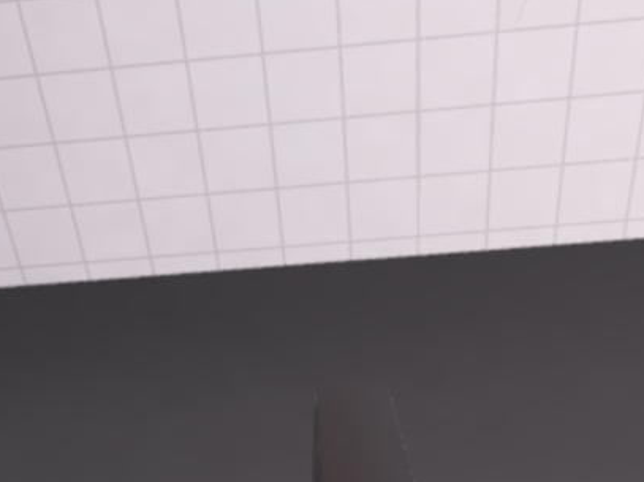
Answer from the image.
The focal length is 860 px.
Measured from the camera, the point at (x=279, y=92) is 27.9 centimetres away.
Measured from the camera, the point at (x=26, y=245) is 30.5 centimetres away.
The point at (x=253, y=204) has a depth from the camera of 30.1 centimetres.
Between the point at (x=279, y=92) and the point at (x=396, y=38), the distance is 4.0 centimetres.
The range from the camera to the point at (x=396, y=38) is 27.1 centimetres.
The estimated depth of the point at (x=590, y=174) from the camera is 30.1 centimetres.
